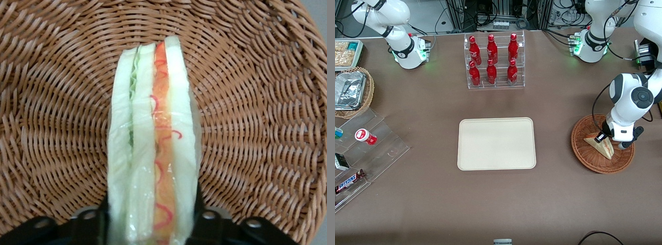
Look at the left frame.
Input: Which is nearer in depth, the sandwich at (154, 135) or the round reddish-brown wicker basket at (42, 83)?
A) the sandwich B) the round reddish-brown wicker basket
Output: A
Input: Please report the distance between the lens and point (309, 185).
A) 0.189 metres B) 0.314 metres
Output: A
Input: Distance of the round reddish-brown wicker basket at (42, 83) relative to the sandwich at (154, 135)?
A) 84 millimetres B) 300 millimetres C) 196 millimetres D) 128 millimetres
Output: D
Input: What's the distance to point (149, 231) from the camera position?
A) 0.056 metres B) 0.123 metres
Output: B
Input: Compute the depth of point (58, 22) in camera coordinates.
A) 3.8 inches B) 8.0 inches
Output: B
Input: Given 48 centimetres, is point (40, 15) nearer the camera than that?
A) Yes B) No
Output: A
